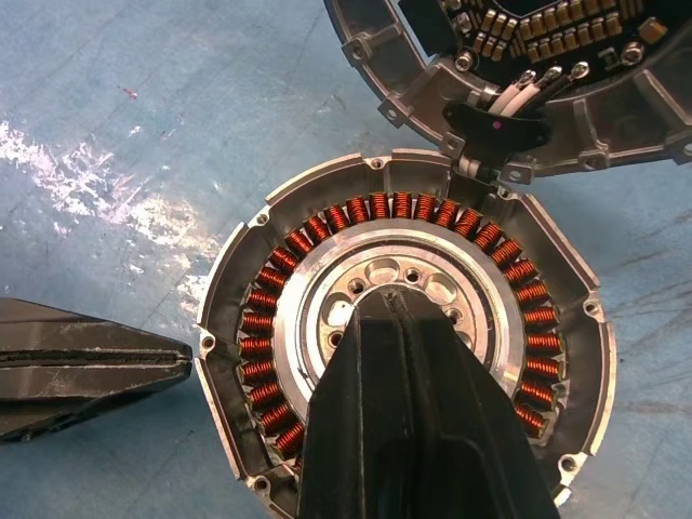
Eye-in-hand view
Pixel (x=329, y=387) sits 7 centimeters from the camera.
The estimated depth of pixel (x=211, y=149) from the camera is 16 centimeters.
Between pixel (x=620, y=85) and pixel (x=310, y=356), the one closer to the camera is pixel (x=620, y=85).
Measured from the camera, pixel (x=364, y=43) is 10 centimeters away.
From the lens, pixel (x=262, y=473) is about 9 centimeters away.
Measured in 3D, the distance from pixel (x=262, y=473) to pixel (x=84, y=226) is 11 centimeters.
